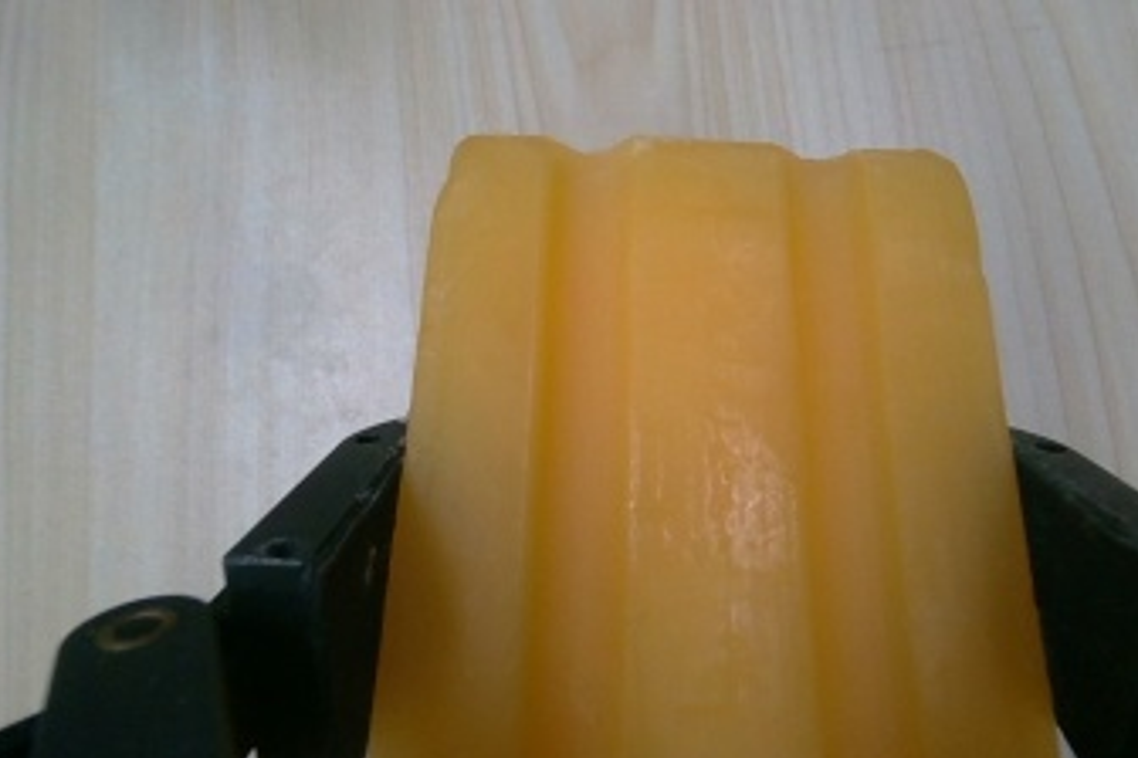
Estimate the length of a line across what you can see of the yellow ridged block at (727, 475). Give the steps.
True size ≈ 6.6 cm
Opposite edges: (404, 475), (1010, 475)
Size in pixels = 1010 − 404 = 606 px
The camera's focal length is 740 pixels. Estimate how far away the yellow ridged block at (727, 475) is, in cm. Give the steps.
Distance = focal length × true size ÷ size in pixels = 740 × 6.6 ÷ 606 = 8.1 cm
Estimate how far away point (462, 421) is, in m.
0.080
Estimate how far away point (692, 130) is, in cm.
19.7
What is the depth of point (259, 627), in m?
0.064
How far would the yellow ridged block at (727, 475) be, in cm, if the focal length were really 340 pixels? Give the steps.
Distance = focal length × true size ÷ size in pixels = 340 × 6.6 ÷ 606 = 3.7 cm
